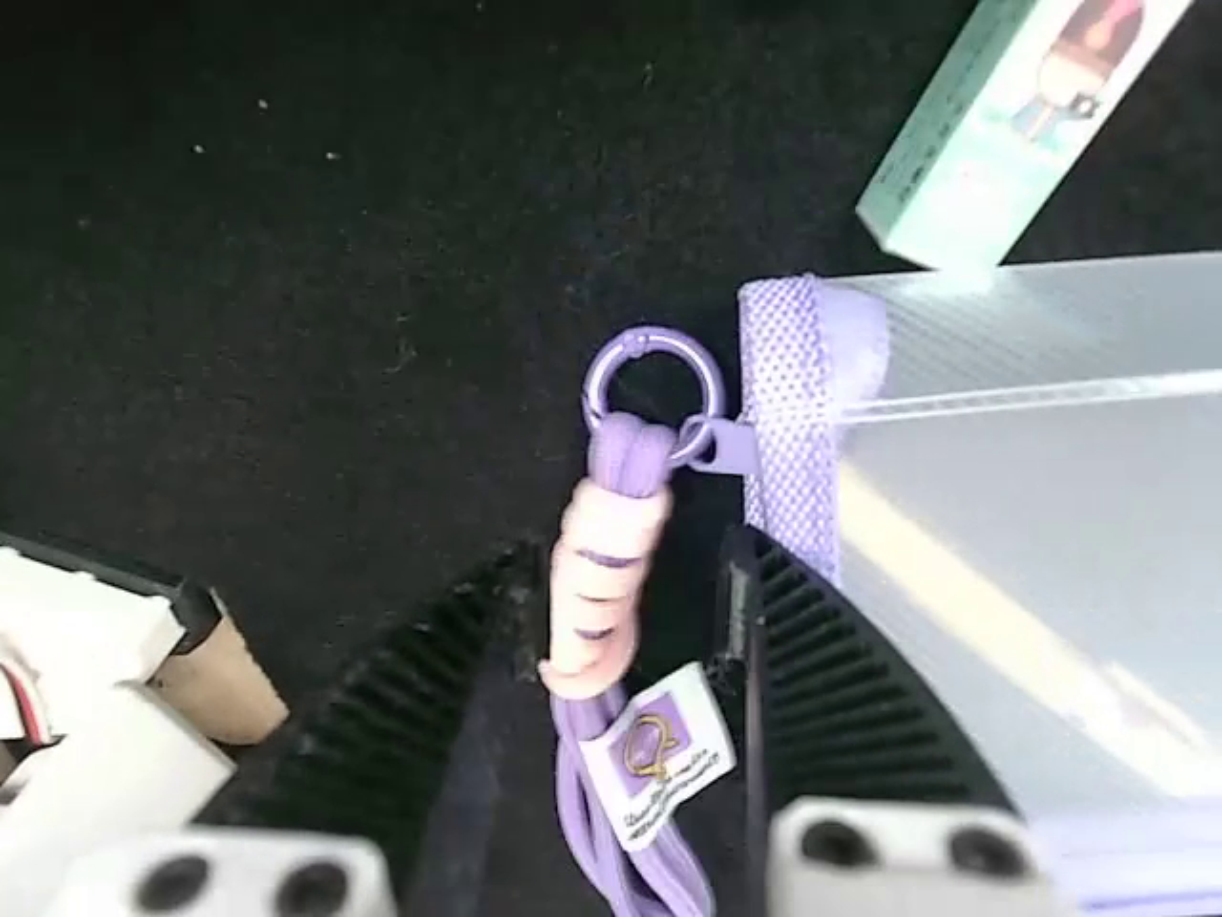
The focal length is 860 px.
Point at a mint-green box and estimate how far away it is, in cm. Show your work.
Location: (993, 125)
Endpoints: (945, 58), (1079, 156)
Apparent size = √((1079 - 945)² + (156 - 58)²) = 166 px
Real size ≈ 2.3 cm
Depth = focal length × real size / apparent size = 860 × 2.3 / 166 = 11.9 cm
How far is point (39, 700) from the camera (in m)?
0.171
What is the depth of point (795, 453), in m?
0.133
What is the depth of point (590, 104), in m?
0.130
